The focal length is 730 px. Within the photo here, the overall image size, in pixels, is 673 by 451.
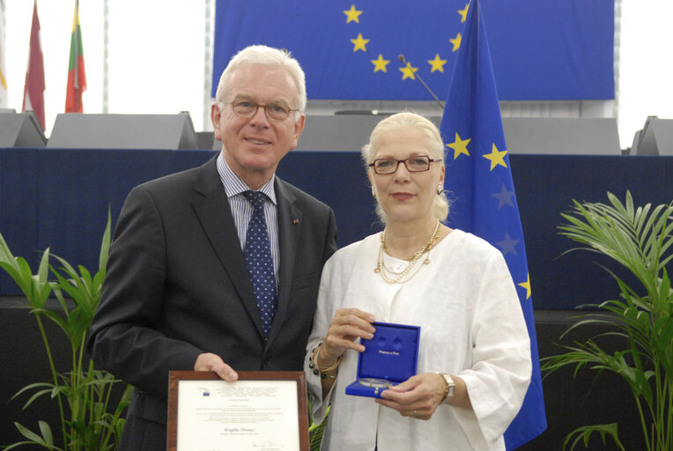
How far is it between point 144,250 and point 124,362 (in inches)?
10.1

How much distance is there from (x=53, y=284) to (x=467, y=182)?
5.66 feet

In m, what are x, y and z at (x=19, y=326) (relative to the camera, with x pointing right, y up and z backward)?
(-1.57, -0.50, -3.59)

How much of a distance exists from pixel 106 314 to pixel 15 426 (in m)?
2.29

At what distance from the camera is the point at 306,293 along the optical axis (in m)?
1.85

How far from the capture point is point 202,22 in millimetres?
8930

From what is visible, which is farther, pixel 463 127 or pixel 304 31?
pixel 304 31

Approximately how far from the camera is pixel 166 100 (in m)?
8.93

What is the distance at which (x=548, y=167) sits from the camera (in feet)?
11.7

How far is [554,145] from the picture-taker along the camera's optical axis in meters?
4.69

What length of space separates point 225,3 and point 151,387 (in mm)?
6847

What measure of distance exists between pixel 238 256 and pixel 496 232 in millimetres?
1260

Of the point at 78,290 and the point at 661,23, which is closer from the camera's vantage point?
the point at 78,290

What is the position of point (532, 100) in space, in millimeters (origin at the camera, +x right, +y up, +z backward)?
(2120, 1349, -7848)

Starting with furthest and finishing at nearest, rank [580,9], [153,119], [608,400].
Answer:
[580,9] → [153,119] → [608,400]

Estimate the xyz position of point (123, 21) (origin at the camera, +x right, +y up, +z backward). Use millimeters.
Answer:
(-2626, 2517, -8953)

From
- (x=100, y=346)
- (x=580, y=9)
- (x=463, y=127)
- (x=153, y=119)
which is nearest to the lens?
(x=100, y=346)

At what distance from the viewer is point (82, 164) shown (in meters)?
3.73

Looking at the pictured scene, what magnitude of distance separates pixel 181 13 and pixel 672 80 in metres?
5.96

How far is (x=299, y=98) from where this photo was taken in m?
1.89

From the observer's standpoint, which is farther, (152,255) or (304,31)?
(304,31)

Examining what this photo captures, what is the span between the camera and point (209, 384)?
1.51m

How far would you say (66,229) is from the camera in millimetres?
3713
